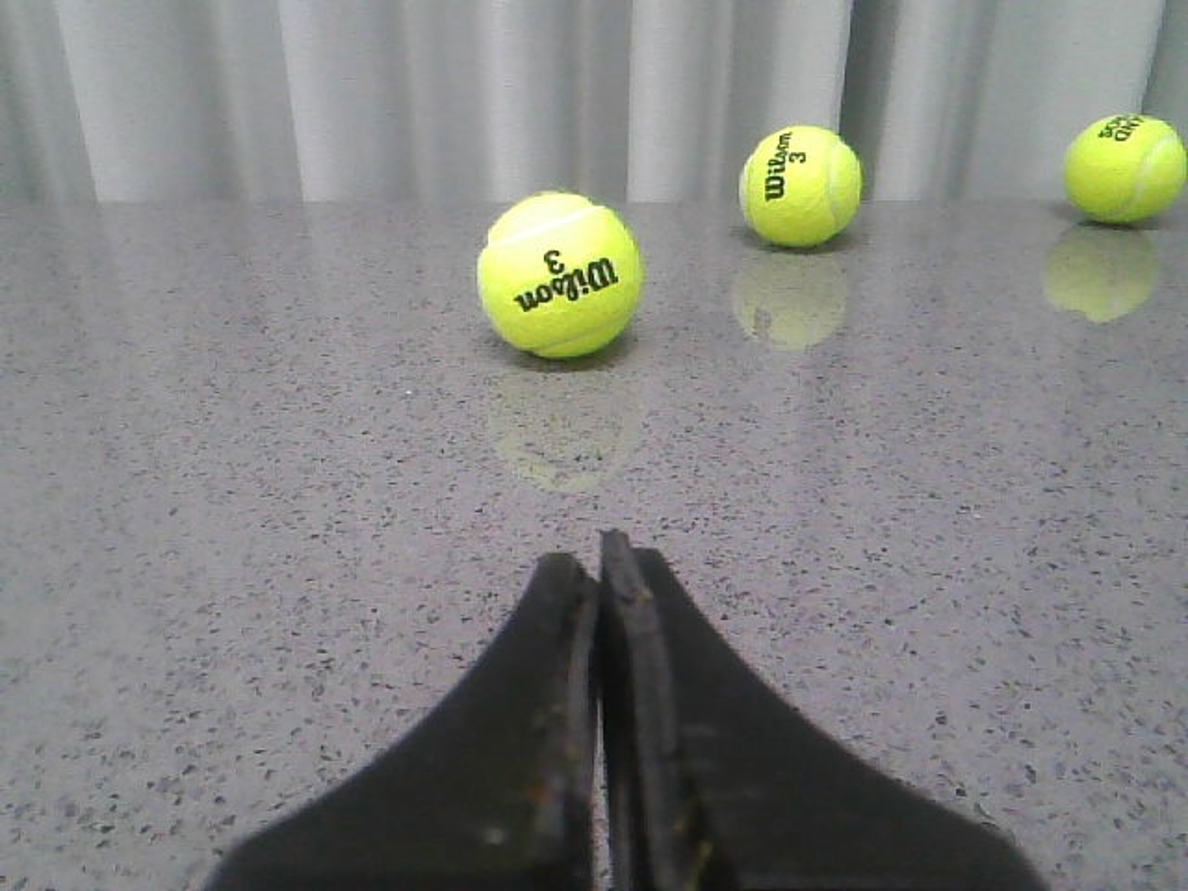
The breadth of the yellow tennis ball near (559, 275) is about 63mm.
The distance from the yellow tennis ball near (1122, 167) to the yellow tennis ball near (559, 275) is 378mm.
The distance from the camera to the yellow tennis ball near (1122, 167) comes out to 535mm.
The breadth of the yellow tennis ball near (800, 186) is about 66mm.
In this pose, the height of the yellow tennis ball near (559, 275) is 63mm.
